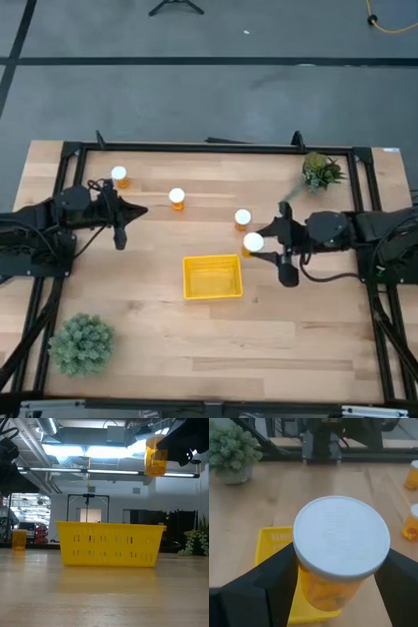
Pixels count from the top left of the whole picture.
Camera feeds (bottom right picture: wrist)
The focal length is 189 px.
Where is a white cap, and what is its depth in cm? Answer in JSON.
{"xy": [341, 536], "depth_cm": 8.2}
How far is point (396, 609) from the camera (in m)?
0.077
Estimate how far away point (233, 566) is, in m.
0.325
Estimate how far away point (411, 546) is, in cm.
36.7
